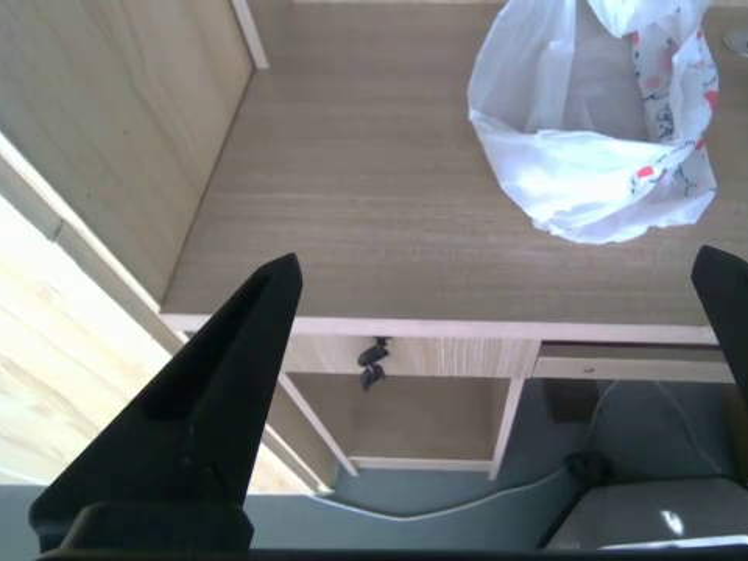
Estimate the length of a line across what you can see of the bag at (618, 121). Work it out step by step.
Real size ≈ 21.1 cm
Edges: (472, 121), (708, 121)
Size in the image = 708 − 472 = 236 px
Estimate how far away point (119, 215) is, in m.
0.365
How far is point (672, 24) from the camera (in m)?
0.527
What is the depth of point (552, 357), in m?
0.512
